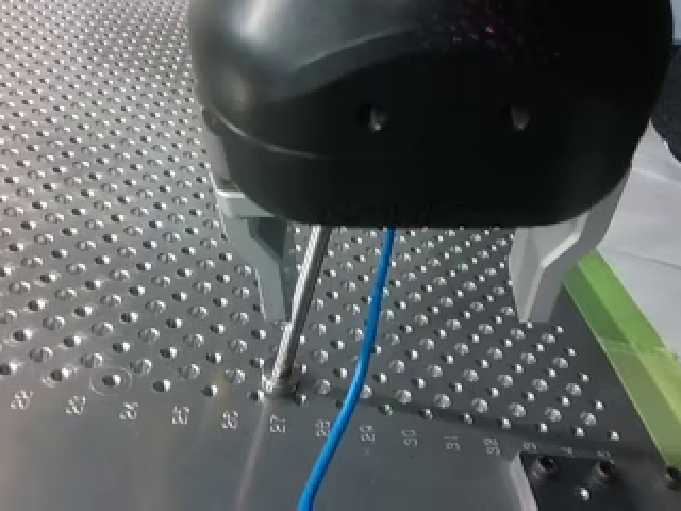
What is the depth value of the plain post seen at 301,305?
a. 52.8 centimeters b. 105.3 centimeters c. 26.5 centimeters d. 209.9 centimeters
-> c
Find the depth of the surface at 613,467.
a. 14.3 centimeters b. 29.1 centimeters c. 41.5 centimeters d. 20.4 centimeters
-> b
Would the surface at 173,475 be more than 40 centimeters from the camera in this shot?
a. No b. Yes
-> a
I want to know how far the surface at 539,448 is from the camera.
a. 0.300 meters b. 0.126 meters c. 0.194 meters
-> a
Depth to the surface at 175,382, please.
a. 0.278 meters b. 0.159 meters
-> a
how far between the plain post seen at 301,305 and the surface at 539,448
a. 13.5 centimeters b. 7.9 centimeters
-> a
